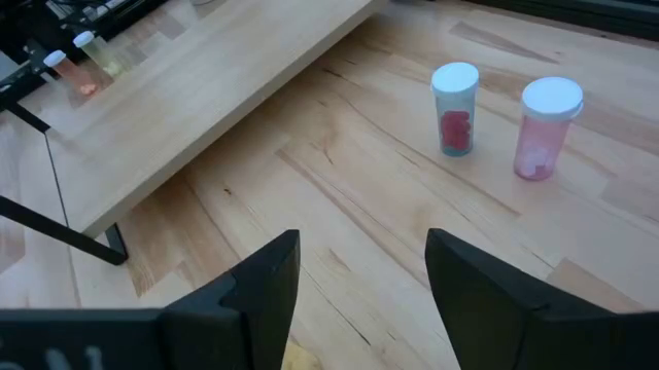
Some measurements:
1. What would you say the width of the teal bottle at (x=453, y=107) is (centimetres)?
about 2.2 centimeters
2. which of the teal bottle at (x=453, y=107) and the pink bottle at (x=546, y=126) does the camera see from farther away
the teal bottle
